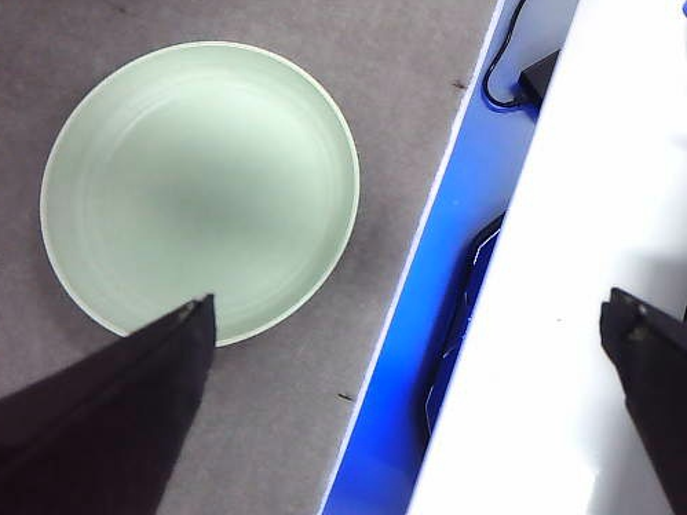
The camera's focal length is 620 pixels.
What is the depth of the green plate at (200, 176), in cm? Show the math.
True size ≈ 19.9 cm
Edge pixels: (45, 174), (355, 209)
Apparent size = √((355 − 45)² + (209 − 174)²) = 312 px
Depth = focal length × true size / apparent size = 620 × 19.9 / 312 = 39.5 cm
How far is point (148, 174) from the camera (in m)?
0.422
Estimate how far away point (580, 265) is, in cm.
40.6
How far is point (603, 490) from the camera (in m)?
0.375
